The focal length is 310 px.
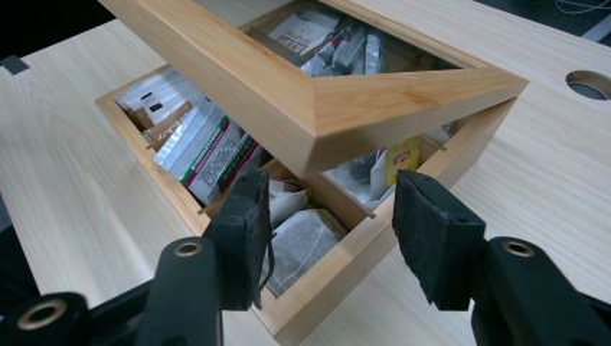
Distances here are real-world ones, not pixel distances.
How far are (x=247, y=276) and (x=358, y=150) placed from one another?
1.63 inches

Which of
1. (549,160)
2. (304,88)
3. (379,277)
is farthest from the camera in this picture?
(549,160)

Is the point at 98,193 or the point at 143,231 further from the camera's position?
the point at 98,193

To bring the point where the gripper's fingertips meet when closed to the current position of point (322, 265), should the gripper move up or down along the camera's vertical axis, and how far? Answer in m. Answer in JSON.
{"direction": "down", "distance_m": 0.041}

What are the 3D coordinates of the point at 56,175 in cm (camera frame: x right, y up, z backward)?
(-23.9, -0.2, -30.0)

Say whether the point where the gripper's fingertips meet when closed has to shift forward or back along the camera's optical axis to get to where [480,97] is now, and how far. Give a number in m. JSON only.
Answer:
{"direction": "forward", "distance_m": 0.046}

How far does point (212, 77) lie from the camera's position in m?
0.092

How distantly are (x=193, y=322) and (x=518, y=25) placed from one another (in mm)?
517

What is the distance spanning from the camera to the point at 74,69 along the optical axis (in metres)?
0.399

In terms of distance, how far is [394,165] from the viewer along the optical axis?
0.665 feet

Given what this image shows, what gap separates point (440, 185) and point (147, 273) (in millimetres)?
232

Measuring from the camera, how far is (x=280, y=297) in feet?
0.498

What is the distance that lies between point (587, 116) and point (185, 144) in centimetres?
37.8

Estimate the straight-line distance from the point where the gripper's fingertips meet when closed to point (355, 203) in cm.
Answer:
7.6

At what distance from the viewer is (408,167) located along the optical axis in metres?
0.211

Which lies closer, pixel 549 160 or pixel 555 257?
pixel 555 257

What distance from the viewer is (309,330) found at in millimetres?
199

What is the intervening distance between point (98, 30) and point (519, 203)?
22.36 inches

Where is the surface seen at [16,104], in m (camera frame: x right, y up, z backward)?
(-0.337, 0.080, -0.364)

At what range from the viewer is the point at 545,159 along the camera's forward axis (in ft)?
0.928

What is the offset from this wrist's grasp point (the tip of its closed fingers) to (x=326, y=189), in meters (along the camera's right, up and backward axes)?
(0.005, -0.004, -0.090)

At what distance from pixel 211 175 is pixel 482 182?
0.741 ft

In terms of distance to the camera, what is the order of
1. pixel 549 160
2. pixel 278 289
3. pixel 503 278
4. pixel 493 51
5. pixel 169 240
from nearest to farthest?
pixel 503 278, pixel 278 289, pixel 169 240, pixel 549 160, pixel 493 51

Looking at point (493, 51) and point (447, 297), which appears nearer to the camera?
point (447, 297)

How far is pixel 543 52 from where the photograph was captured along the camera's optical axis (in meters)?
0.374

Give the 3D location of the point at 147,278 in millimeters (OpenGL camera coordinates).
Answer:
(-119, -81, -237)

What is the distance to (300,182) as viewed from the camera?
216 mm
